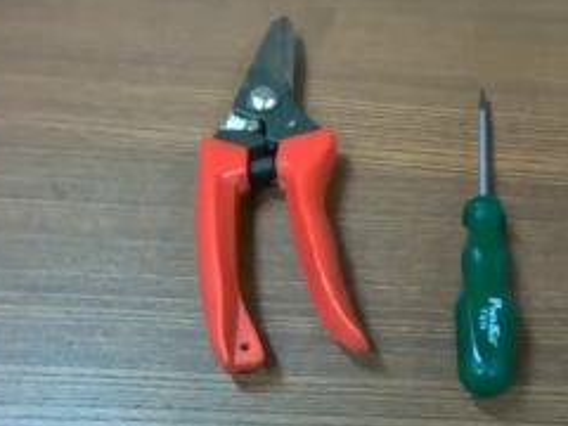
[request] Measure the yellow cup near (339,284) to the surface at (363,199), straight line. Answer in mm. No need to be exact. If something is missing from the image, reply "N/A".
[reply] N/A
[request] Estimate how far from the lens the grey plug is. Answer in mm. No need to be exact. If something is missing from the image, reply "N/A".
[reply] N/A
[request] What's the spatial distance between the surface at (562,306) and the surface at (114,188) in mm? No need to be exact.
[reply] Approx. 171 mm
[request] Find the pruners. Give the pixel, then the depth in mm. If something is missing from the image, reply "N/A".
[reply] (311,199), 266 mm
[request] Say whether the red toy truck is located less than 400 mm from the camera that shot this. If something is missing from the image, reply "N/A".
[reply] N/A
